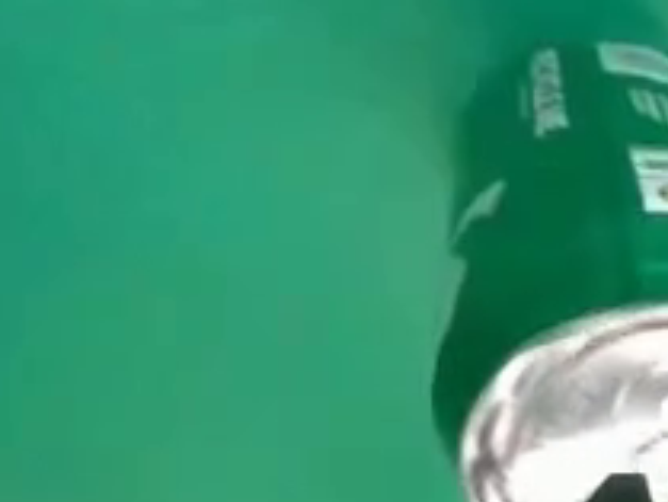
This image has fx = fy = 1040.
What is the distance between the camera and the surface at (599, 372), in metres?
approximately 0.141 metres
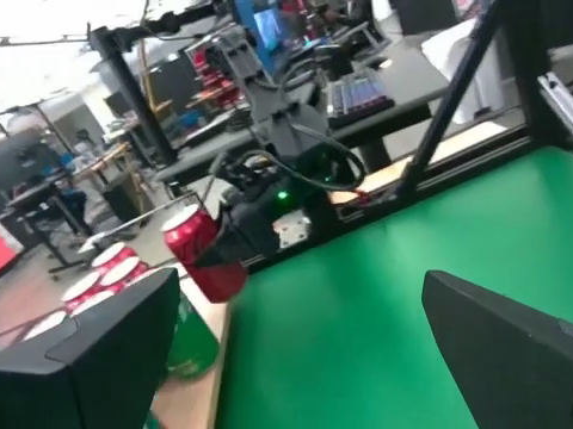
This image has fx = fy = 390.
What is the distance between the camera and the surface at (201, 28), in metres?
approximately 1.135 metres
